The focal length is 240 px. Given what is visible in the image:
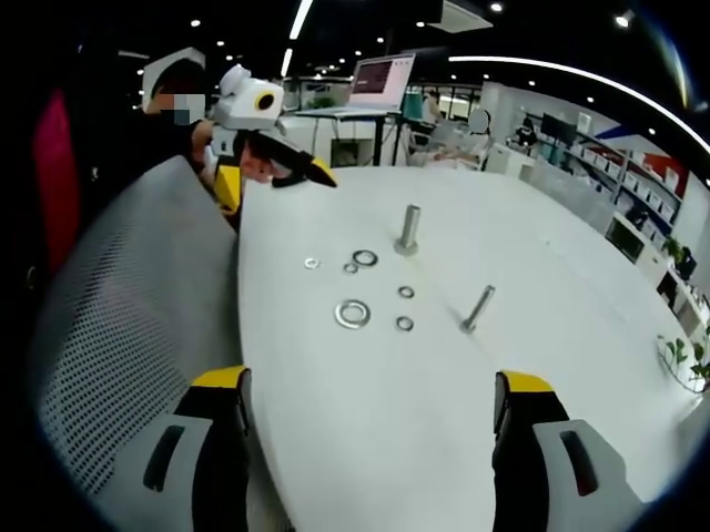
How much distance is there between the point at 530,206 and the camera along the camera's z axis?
600mm

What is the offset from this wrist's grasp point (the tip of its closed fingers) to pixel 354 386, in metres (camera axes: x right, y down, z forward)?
(-0.011, 0.033, 0.052)

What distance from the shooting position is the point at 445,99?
3824mm

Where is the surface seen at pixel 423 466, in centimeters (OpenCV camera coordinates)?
(4.4, 14.4, 12.5)

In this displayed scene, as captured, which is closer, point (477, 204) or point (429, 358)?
point (429, 358)

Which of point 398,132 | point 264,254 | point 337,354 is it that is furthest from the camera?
point 398,132

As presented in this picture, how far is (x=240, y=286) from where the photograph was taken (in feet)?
0.830

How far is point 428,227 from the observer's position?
0.394m

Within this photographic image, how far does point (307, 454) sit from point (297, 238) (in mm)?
280

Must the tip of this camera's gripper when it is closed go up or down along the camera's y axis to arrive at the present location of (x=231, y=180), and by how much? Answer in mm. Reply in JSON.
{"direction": "up", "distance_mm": 142}

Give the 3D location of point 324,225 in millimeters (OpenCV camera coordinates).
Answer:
(-62, -73, 369)

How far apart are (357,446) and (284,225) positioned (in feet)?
1.077

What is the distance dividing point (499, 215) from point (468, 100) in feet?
16.152

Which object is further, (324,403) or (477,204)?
(477,204)

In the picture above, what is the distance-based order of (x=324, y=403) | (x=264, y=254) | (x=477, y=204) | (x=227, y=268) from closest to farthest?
(x=324, y=403) < (x=227, y=268) < (x=264, y=254) < (x=477, y=204)

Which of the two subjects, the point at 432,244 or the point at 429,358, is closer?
the point at 429,358

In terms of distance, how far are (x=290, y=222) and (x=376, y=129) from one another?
0.751 metres

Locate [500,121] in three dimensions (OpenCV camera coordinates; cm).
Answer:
(264.8, -288.6, 326.7)

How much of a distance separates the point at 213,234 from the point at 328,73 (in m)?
4.687

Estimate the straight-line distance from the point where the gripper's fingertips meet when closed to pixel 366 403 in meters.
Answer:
0.059

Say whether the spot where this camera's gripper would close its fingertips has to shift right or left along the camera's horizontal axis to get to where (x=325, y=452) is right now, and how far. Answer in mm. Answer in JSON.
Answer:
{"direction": "left", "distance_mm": 31}

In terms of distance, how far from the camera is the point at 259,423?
0.141 metres

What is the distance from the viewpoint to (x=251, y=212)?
398mm

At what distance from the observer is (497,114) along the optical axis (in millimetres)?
3234

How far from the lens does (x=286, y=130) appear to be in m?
1.717

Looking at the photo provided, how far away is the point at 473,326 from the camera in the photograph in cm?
22.6

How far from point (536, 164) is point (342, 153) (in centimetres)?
281.8
